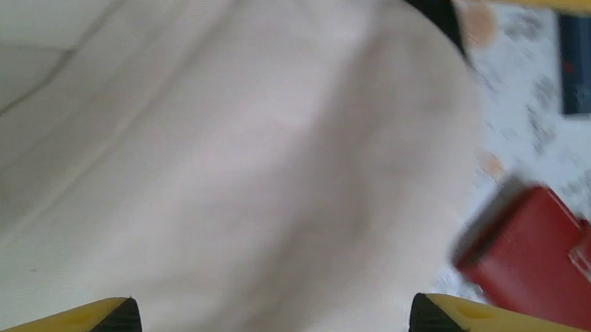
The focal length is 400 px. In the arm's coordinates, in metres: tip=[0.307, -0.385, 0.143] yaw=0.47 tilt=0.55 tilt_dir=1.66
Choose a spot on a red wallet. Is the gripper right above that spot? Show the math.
Red wallet: at (527, 249)
Going straight down, the gripper lands at: (228, 251)
Error right in the image ≈ 0.179 m
Error up in the image ≈ -0.010 m
Image right, in the arm's axes = (cos(yaw), sin(yaw)) = (cos(0.47), sin(0.47)) = (0.892, 0.453)
Image up, in the arm's axes = (-sin(yaw), cos(yaw)) = (-0.453, 0.892)
Move = error right · image right + error up · image up = 0.179 · (0.892, 0.453) + (-0.010) · (-0.453, 0.892) = (0.164, 0.072) m
Target = tip + move = (0.307, -0.385) + (0.164, 0.072) = (0.471, -0.313) m
Length of the move = √(0.164² + 0.072²) = 0.179 m
Lined up (within 0.02 m)? 0.179 ≥ 0.02, so no
